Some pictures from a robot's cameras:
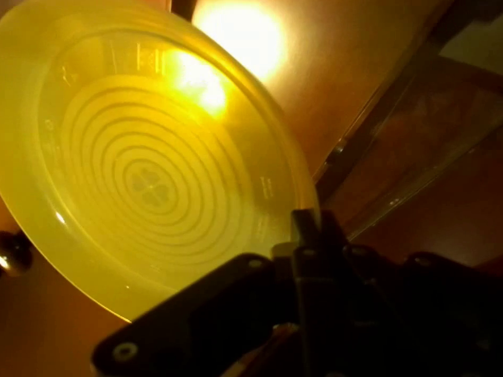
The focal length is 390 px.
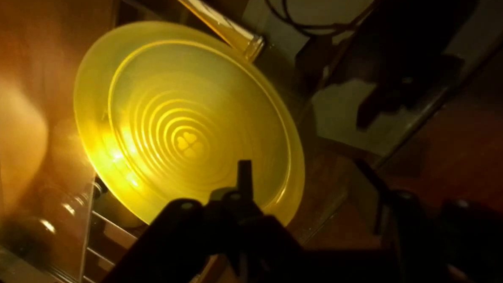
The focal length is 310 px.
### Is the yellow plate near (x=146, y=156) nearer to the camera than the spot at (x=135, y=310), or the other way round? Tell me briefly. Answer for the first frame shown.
The yellow plate near (x=146, y=156) is closer.

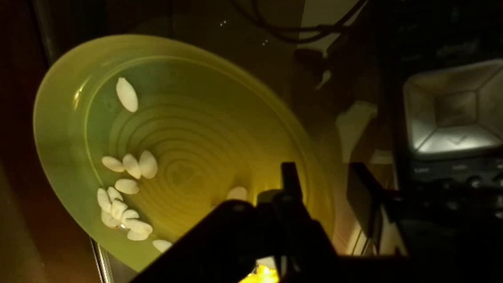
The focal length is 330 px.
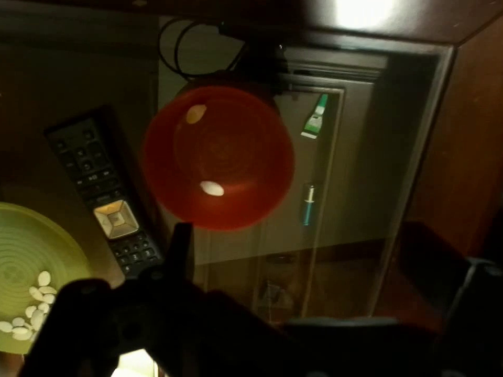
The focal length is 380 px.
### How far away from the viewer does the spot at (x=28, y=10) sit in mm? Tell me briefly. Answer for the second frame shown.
Depth: 305 mm.

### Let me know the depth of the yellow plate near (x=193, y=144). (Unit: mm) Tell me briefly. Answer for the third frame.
About 195 mm from the camera.

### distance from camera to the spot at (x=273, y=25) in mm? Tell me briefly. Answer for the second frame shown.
Depth: 194 mm.

